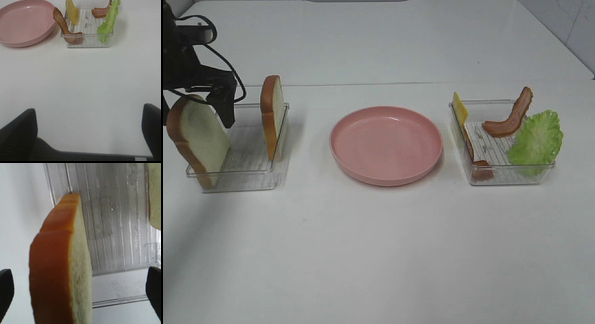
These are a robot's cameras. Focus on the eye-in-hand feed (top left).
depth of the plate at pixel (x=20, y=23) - 52cm.
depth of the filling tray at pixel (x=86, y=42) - 42cm.
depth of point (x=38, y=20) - 51cm.
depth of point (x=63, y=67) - 41cm.
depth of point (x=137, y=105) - 34cm.
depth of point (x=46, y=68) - 42cm.
